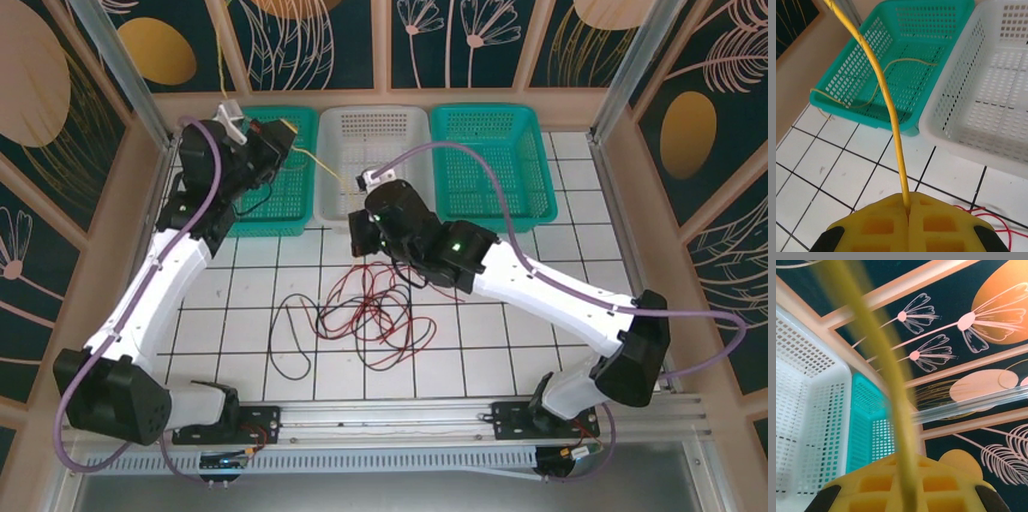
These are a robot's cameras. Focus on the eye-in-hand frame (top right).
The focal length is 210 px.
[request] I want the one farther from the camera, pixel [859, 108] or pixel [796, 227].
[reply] pixel [859, 108]
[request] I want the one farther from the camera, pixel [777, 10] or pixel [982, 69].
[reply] pixel [777, 10]
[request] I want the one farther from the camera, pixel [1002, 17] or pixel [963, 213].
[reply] pixel [1002, 17]
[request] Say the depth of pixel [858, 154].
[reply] 46.1 centimetres
